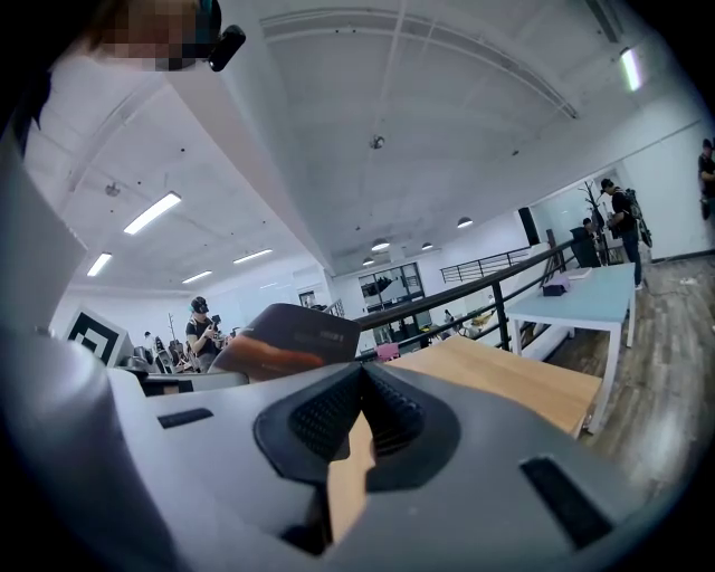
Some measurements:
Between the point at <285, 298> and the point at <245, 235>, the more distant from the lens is the point at <285, 298>.
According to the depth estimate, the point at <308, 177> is 2.81 m from the camera.
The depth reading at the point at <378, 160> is 2.81 m.
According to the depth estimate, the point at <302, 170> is 2.58 m from the camera.
